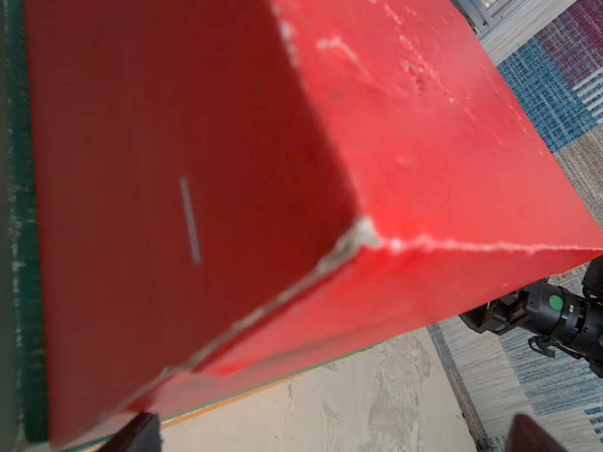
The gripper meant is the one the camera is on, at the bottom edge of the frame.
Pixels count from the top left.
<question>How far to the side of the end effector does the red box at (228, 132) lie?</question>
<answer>Left 0.019m.</answer>
